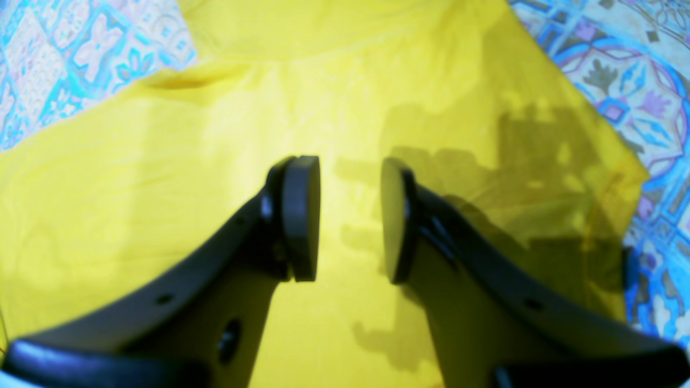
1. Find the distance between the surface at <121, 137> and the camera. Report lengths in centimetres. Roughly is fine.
approximately 29 cm
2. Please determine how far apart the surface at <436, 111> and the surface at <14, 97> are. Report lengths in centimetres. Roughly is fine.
approximately 52 cm
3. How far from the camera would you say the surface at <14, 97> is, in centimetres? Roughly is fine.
approximately 37 cm
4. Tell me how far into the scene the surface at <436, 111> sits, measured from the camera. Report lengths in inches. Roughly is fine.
approximately 8 in
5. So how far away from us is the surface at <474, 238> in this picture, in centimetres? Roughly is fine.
approximately 7 cm
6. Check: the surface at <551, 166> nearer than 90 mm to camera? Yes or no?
no
